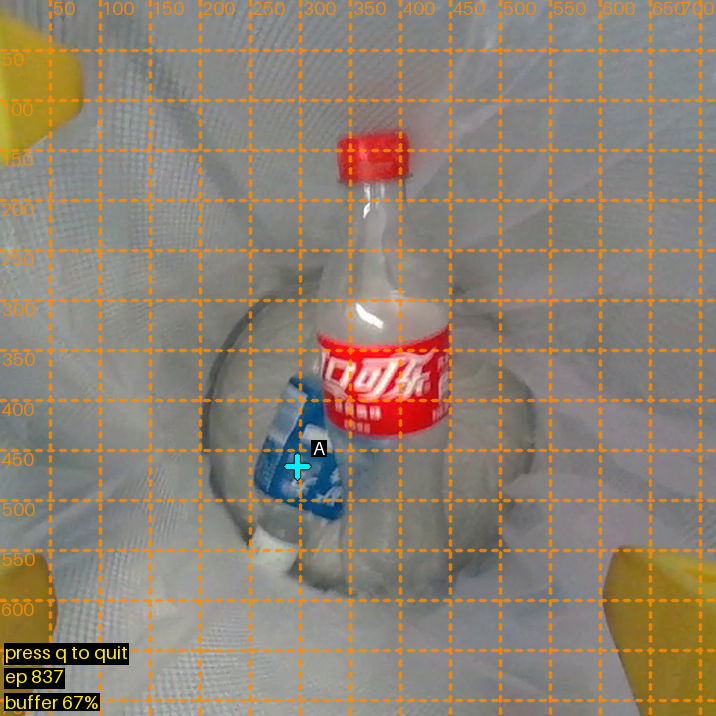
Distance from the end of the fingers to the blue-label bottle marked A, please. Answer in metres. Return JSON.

{"result_m": 0.246}

